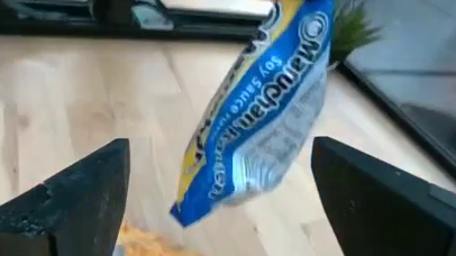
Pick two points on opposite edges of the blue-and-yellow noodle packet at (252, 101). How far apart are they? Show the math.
Real size ≈ 4.6 cm
Opposite edges: (221, 86), (309, 130)
Size in the image = √((309 - 221)² + (130 - 86)²) = 98 px
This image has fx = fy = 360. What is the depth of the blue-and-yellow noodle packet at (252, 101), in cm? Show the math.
Depth = focal length · real size / size in the image = 360 · 4.6 / 98 = 16.9 cm
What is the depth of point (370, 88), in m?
0.551
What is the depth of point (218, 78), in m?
0.492
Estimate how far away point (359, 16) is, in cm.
51.6
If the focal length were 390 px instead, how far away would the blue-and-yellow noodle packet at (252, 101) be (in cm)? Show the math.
Depth = focal length · real size / size in the image = 390 · 4.6 / 98 = 18.3 cm
